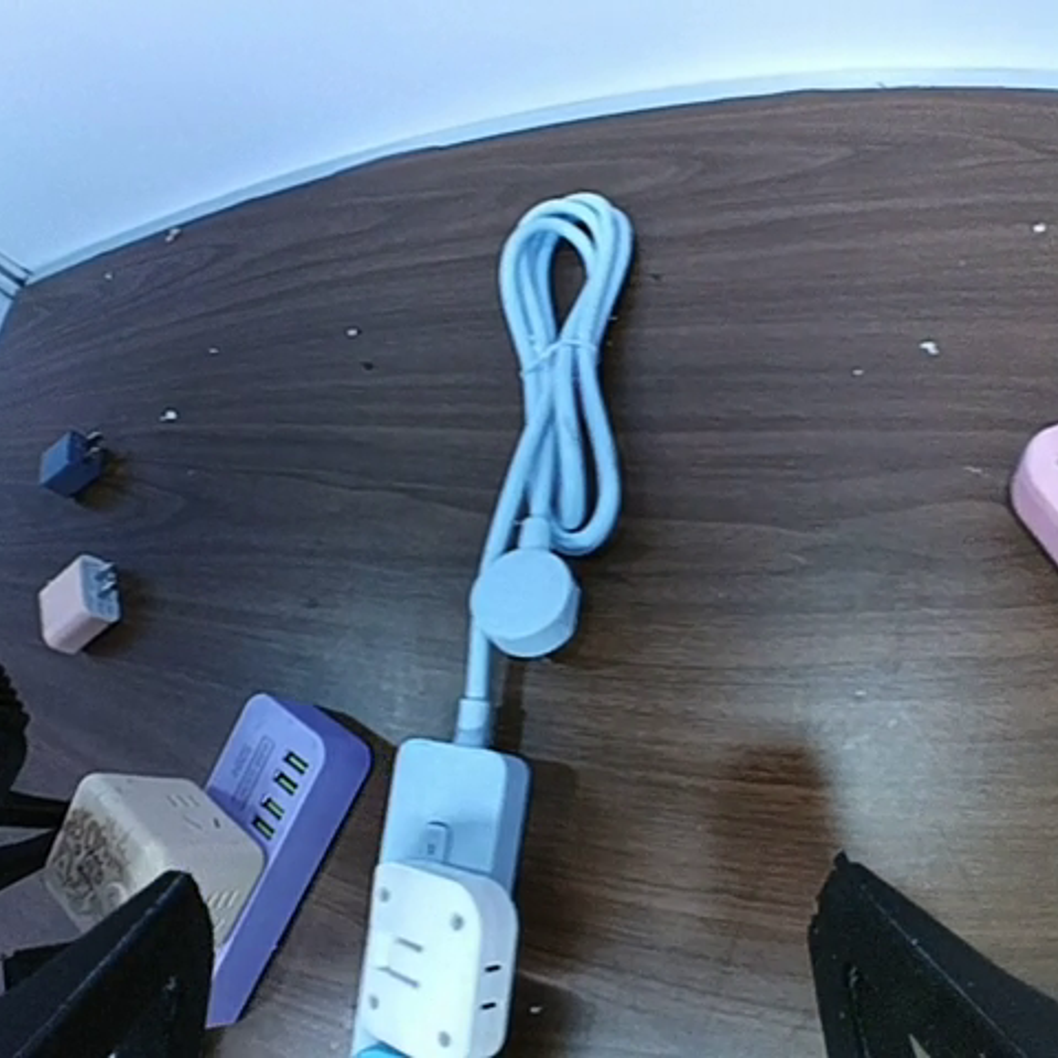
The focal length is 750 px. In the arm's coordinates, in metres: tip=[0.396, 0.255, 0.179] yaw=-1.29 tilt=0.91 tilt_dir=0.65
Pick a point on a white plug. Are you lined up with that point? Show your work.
White plug: pixel (441, 935)
Where the gripper would land if it went straight down: (715, 860)
Gap right in the picture ≈ -0.073 m
Gap up in the picture ≈ -0.019 m
Picture right, in the arm's axes = (cos(yaw), sin(yaw)) = (cos(-1.29), sin(-1.29)) = (0.277, -0.961)
Picture up, in the arm's axes = (-sin(yaw), cos(yaw)) = (0.961, 0.277)
Move = gap right · picture right + gap up · picture up = -0.073 · (0.277, -0.961) + (-0.019) · (0.961, 0.277) = (-0.038, 0.065) m
Target = tip + move = (0.396, 0.255) + (-0.038, 0.065) = (0.358, 0.320) m
Distance to move = √((-0.038)² + 0.065²) = 0.075 m
Lined up (within 0.02 m)? 0.075 ≥ 0.02, so no
